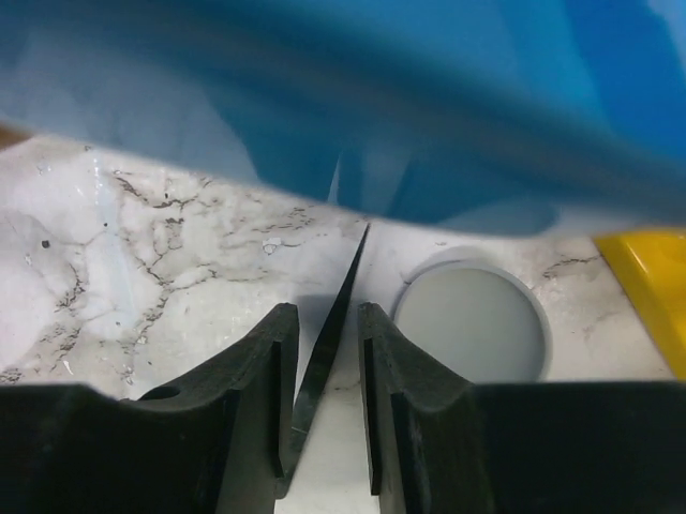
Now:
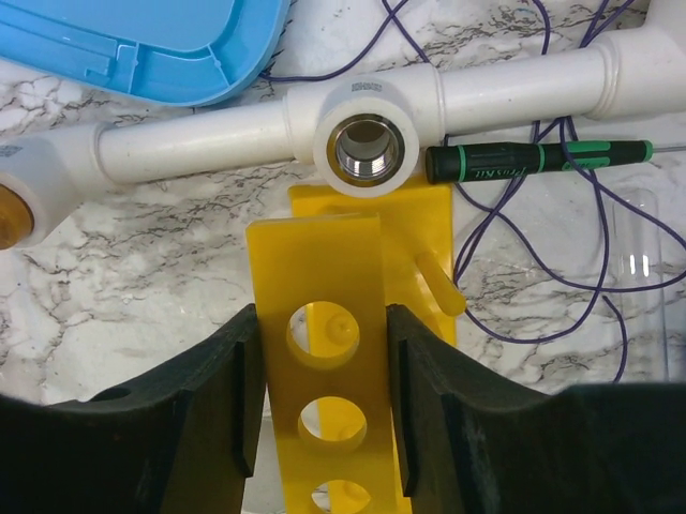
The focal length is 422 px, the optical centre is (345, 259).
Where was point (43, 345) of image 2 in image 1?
[134, 319]
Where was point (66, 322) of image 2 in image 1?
[173, 284]
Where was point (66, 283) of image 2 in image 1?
[179, 221]
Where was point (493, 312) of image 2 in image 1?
out of view
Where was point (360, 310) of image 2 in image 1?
moved
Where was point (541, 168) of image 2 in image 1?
out of view
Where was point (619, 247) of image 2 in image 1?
out of view
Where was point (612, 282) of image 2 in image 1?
out of view
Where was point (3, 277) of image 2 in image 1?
[83, 215]
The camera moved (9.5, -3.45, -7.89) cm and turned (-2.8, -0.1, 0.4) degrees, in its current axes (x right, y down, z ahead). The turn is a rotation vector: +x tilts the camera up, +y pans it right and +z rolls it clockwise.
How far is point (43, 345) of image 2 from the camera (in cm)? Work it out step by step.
In image 1: (134, 319)
Lens distortion: small
Without the rotation = (134, 319) rotated by (2.8, 0.1, -0.4) degrees = (136, 300)
Parallax in x = 136 − 43 = 93 px
Pixels from centre = 136 − 345 = -209 px
Depth = (focal length × move right − pixels from centre × move ahead) / parallax = (422 × 9.5 − (-209) × (-7.89)) / 93 = (4009 − 1649.01) / 93 = 2359.99 / 93 = 25.4 cm
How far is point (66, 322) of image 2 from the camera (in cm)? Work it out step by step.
In image 1: (173, 284)
Lens distortion: small
Without the rotation = (173, 284) rotated by (2.8, 0.1, -0.4) degrees = (174, 265)
Parallax in x = 174 − 66 = 108 px
Pixels from centre = 174 − 345 = -171 px
Depth = (focal length × move right − pixels from centre × move ahead) / parallax = (422 × 9.5 − (-171) × (-7.89)) / 108 = (4009 − 1349.19) / 108 = 2659.81 / 108 = 24.6 cm
